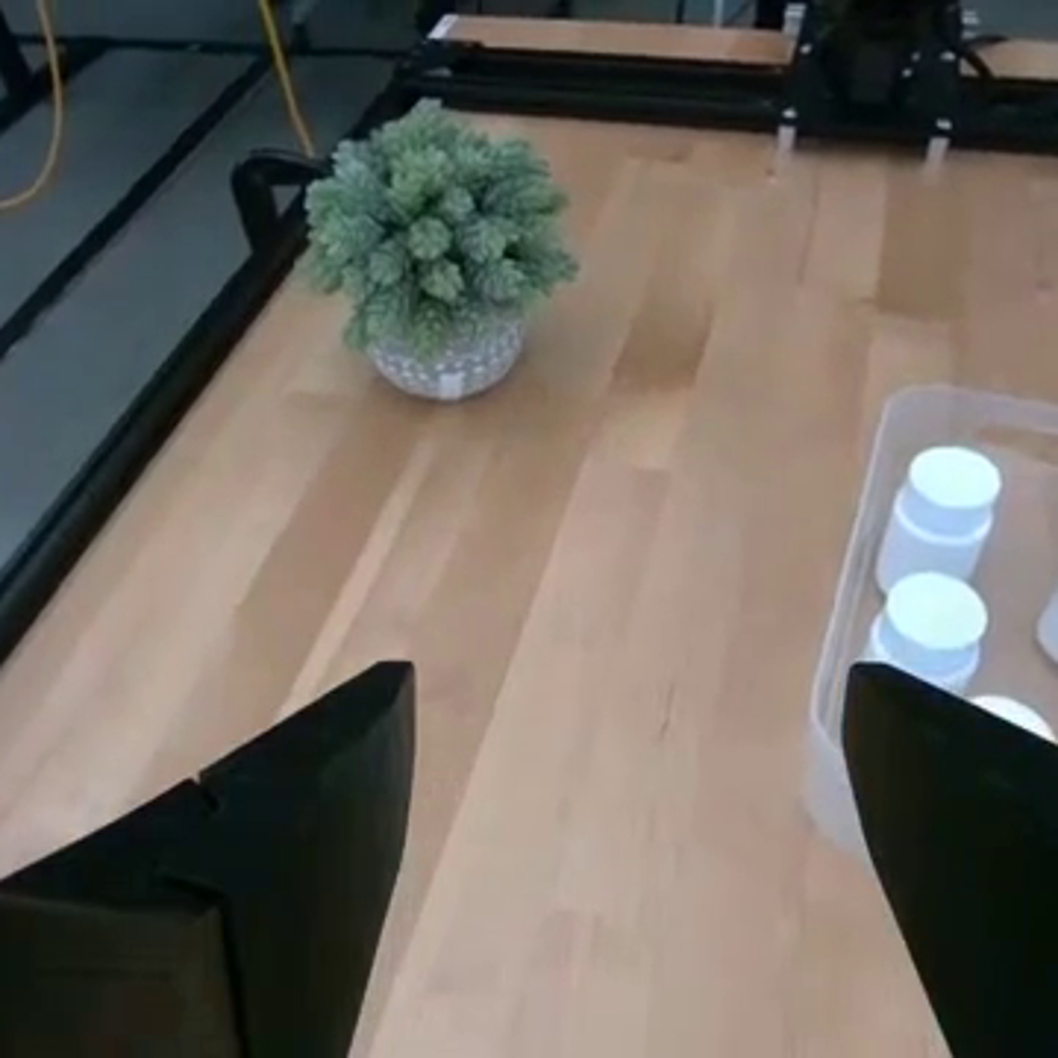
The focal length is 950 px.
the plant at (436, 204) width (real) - 14.1 cm
